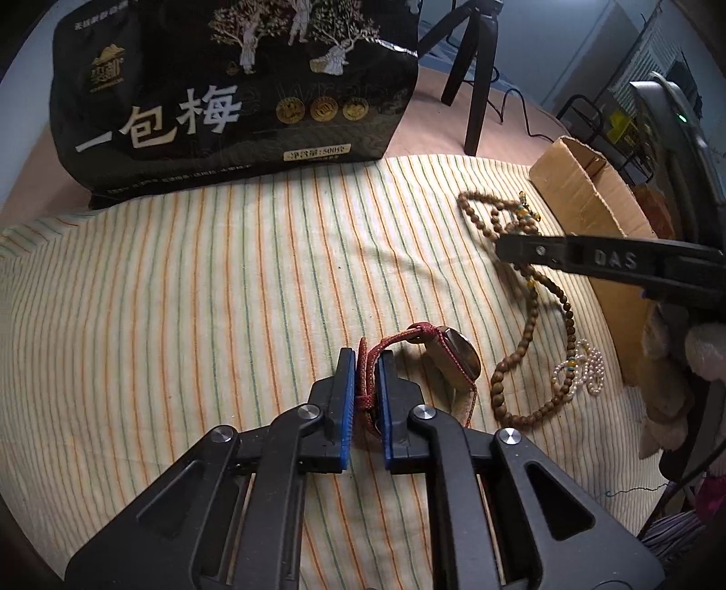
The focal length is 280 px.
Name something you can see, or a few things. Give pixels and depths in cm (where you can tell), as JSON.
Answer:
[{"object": "striped cloth", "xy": [204, 295], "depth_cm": 12.5}, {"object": "watch", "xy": [458, 359], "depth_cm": 12.1}, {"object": "black snack bag", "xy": [227, 100], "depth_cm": 11.7}, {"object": "small pearl bracelet", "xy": [586, 368]}, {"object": "beads", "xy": [536, 318], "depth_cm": 16.6}]

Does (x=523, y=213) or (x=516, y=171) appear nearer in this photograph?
(x=523, y=213)

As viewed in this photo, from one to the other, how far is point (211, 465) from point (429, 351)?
0.342 feet

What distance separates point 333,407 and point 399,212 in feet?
0.437

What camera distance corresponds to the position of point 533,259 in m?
0.147

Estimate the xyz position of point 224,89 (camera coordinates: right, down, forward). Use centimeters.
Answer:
(-7.7, -10.9, 11.2)

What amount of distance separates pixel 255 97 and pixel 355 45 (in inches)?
2.58

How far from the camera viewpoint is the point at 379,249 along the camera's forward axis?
16.1 centimetres

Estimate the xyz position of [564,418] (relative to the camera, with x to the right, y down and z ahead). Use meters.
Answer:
(0.139, 0.091, 0.140)

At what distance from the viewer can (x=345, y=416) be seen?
0.261ft

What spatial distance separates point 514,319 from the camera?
0.163 metres

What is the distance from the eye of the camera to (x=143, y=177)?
0.125m

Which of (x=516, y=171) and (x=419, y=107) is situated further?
(x=419, y=107)

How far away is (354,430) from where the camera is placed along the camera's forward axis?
0.116 metres

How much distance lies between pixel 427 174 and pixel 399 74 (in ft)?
0.279

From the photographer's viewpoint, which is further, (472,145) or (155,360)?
(472,145)

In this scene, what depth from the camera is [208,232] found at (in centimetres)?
13.9

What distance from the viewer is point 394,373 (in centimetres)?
10.3
